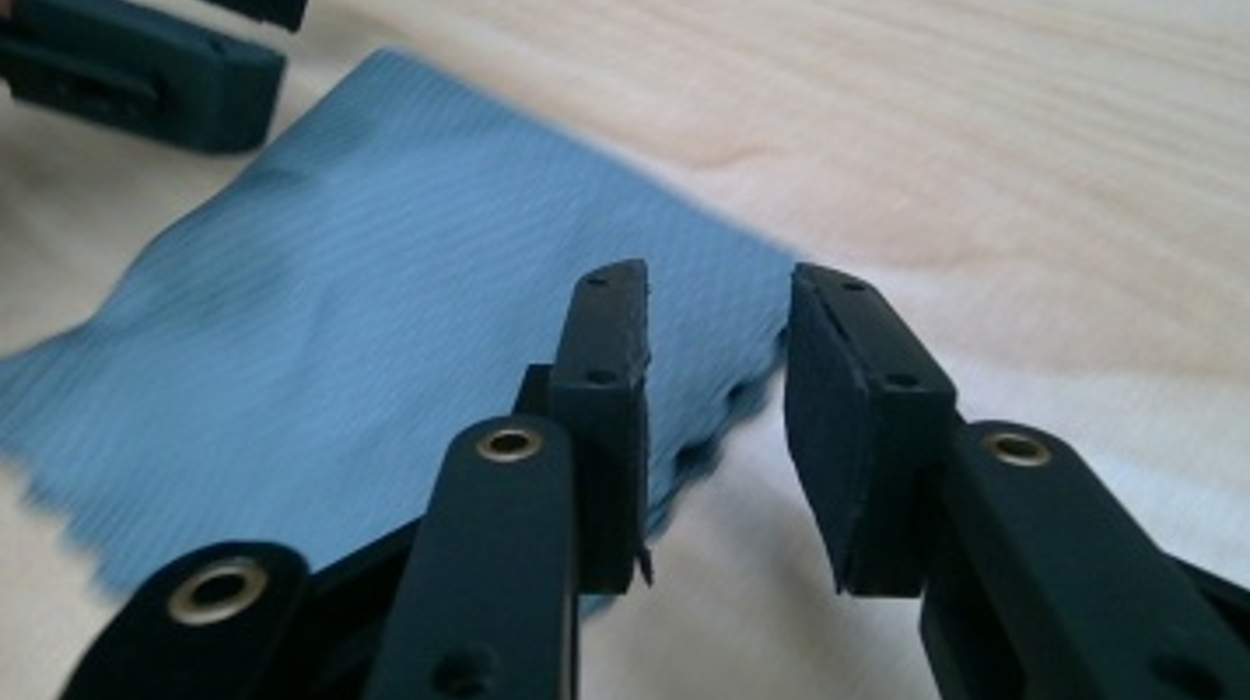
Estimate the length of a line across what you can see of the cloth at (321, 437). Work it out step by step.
Actual span ≈ 12.3 cm
Edge pixels: (124, 589), (652, 184)
Apparent span = √((652 - 124)² + (589 - 184)²) = 665 px
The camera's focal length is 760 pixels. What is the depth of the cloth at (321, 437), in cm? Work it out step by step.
Depth = focal length · actual span / apparent span = 760 · 12.3 / 665 = 14.1 cm
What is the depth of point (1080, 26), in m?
0.177
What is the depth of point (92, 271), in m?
0.176
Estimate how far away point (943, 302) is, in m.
0.141
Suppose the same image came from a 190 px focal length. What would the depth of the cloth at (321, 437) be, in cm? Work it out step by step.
Depth = focal length · actual span / apparent span = 190 · 12.3 / 665 = 3.5 cm
